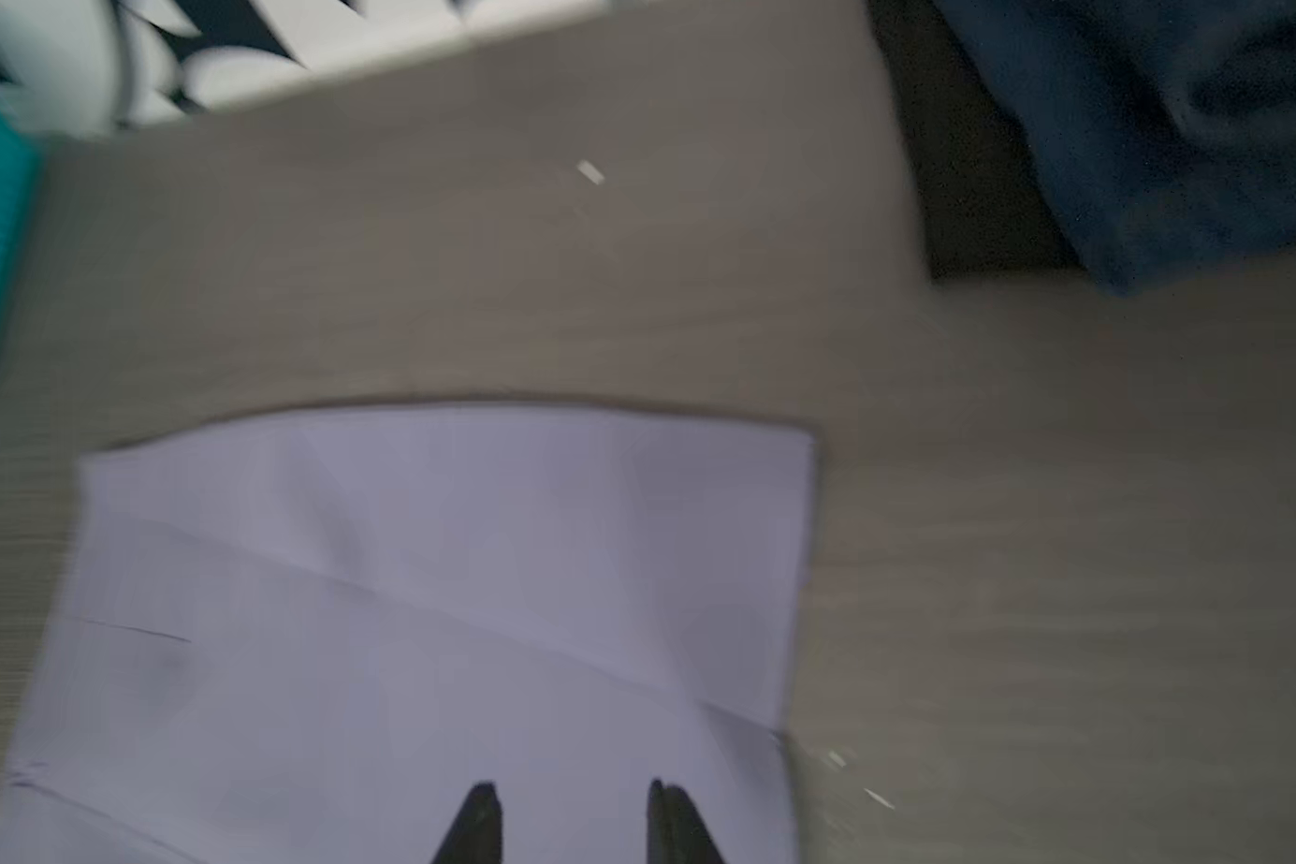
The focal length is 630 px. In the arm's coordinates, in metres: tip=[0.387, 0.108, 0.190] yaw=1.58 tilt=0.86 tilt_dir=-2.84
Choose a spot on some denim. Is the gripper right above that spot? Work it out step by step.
Denim: pixel (1276, 65)
Spot straight below the gripper: (716, 740)
Offset right in the image ≈ 0.188 m
Offset up in the image ≈ 0.180 m
Image right, in the arm's axes = (cos(yaw), sin(yaw)) = (cos(1.58), sin(1.58)) = (-0.009, 1.000)
Image up, in the arm's axes = (-sin(yaw), cos(yaw)) = (-1.000, -0.009)
Move = offset right × image right + offset up × image up = 0.188 × (-0.009, 1.000) + 0.180 × (-1.000, -0.009) = (-0.182, 0.186) m
Goal = tip + move = (0.387, 0.108) + (-0.182, 0.186) = (0.205, 0.294) m
Distance to move = √((-0.182)² + 0.186²) = 0.260 m
Lined up (within 0.02 m)? 0.260 ≥ 0.02, so no
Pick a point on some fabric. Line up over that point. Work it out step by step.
Fabric: pixel (420, 649)
Spot straight below the gripper: (716, 740)
Offset right in the image ≈ -0.134 m
Offset up in the image ≈ 0.036 m
Image right, in the arm's axes = (cos(yaw), sin(yaw)) = (cos(1.58), sin(1.58)) = (-0.009, 1.000)
Image up, in the arm's axes = (-sin(yaw), cos(yaw)) = (-1.000, -0.009)
Move = offset right × image right + offset up × image up = -0.134 × (-0.009, 1.000) + 0.036 × (-1.000, -0.009) = (-0.035, -0.134) m
Goal = tip + move = (0.387, 0.108) + (-0.035, -0.134) = (0.352, -0.026) m
Distance to move = √((-0.035)² + (-0.134)²) = 0.138 m
Lined up already (within 0.02 m)? 0.138 ≥ 0.02, so no
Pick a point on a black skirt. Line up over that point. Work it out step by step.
Black skirt: pixel (975, 181)
Spot straight below the gripper: (716, 740)
Offset right in the image ≈ 0.121 m
Offset up in the image ≈ 0.196 m
Image right, in the arm's axes = (cos(yaw), sin(yaw)) = (cos(1.58), sin(1.58)) = (-0.009, 1.000)
Image up, in the arm's axes = (-sin(yaw), cos(yaw)) = (-1.000, -0.009)
Move = offset right × image right + offset up × image up = 0.121 × (-0.009, 1.000) + 0.196 × (-1.000, -0.009) = (-0.197, 0.119) m
Goal = tip + move = (0.387, 0.108) + (-0.197, 0.119) = (0.190, 0.227) m
Distance to move = √((-0.197)² + 0.119²) = 0.230 m
Lined up already (within 0.02 m)? 0.230 ≥ 0.02, so no
